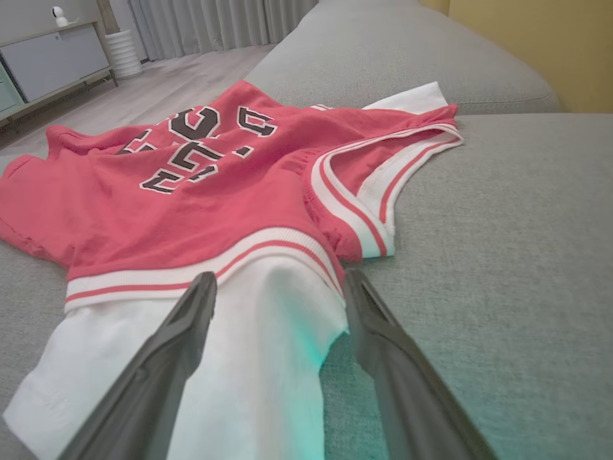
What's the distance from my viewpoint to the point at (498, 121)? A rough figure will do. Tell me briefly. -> About 302 mm.
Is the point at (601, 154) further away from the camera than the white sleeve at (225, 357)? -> yep
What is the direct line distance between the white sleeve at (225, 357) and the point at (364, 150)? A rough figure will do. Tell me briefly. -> roughly 187 mm
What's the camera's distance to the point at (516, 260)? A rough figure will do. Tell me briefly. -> Approximately 156 mm.
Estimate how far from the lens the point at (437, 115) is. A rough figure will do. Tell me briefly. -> Approximately 291 mm.
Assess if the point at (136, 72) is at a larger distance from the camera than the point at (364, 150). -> yep
